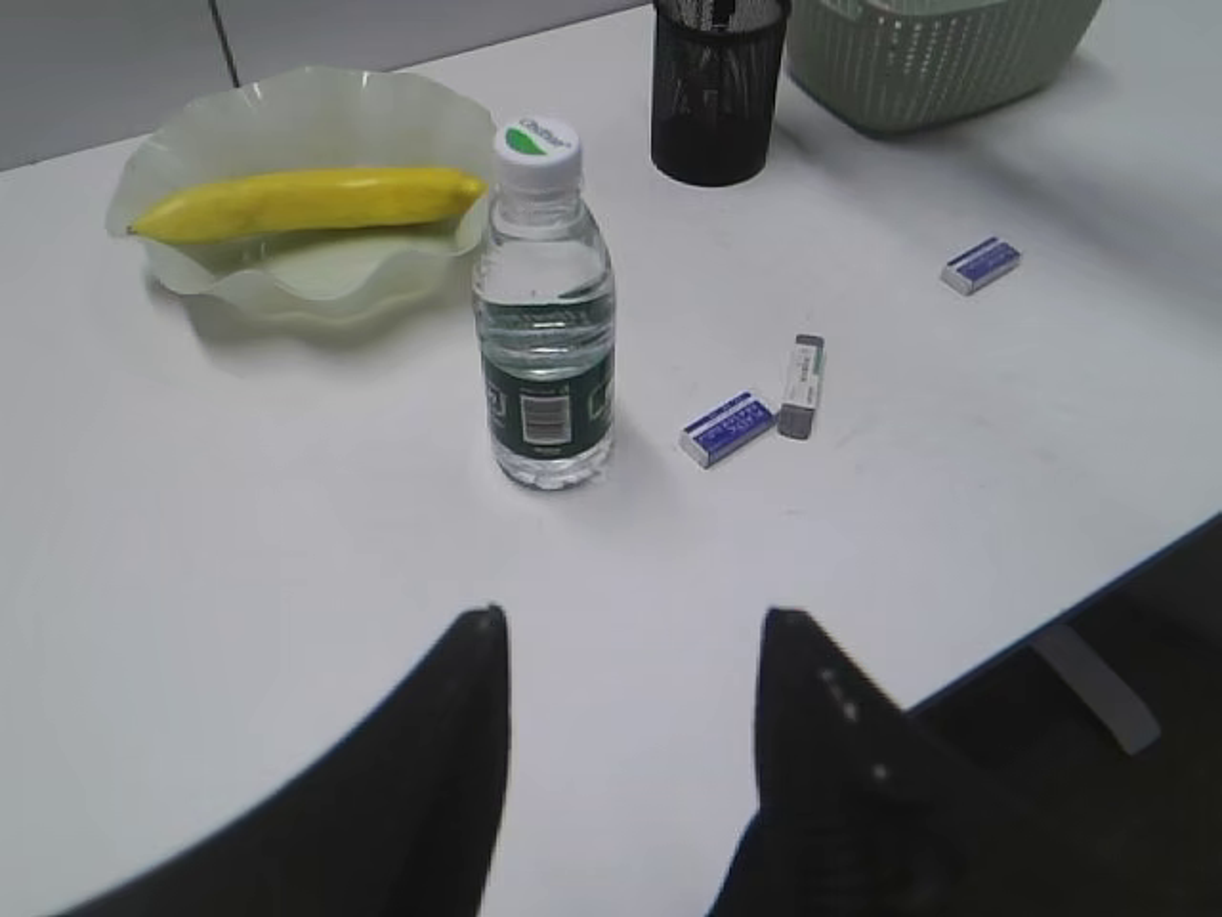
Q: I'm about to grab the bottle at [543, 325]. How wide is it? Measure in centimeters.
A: 5.6 centimeters
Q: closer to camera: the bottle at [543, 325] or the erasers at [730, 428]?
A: the bottle
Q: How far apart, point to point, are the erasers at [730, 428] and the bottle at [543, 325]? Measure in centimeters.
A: 12.9 centimeters
